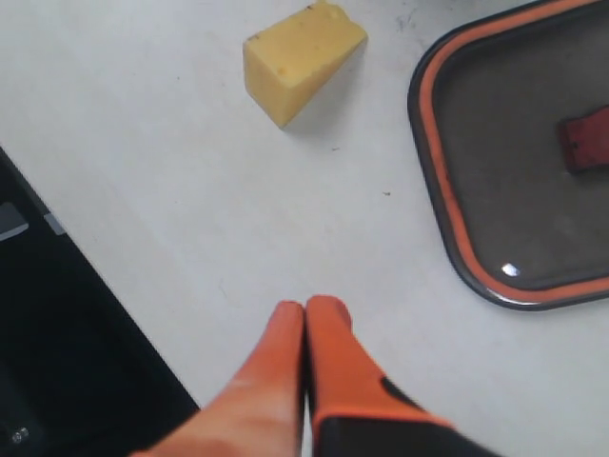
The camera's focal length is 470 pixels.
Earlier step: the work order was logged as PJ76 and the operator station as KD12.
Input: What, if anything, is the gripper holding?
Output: Nothing
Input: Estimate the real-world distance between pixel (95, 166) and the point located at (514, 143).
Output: 10 inches
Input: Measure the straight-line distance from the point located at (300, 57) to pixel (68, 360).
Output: 14 inches
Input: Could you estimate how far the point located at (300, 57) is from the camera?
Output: 9 inches
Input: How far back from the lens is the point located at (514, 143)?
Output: 10 inches
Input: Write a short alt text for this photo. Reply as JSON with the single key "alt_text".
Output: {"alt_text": "Orange gripper fingers above a pale surface with a yellow block and a dark tray with an orange rim holding a dark red object."}
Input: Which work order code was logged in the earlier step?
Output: The work order was logged as PJ76.
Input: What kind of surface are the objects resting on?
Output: A pale, whitish flat surface
